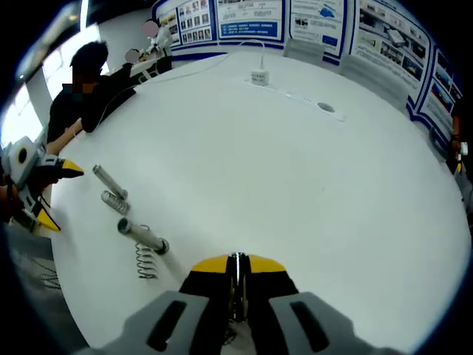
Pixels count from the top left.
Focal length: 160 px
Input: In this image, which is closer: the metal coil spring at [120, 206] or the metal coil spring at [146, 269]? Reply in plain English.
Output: Depth-wise, of the metal coil spring at [120, 206] and the metal coil spring at [146, 269], the nearer is the metal coil spring at [146, 269].
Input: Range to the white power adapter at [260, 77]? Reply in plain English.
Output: From where the picture was taken, the white power adapter at [260, 77] is about 29.9 centimetres away.
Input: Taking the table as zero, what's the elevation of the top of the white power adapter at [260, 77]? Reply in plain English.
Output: Measured up from the table, the highest point of the white power adapter at [260, 77] is at 3.9 centimetres.
